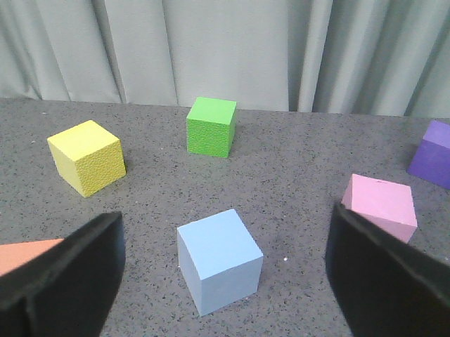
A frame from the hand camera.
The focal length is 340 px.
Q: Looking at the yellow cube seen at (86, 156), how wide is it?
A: 0.088m.
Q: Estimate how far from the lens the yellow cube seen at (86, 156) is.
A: 0.397m.
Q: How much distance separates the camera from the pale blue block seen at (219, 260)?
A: 0.295m.
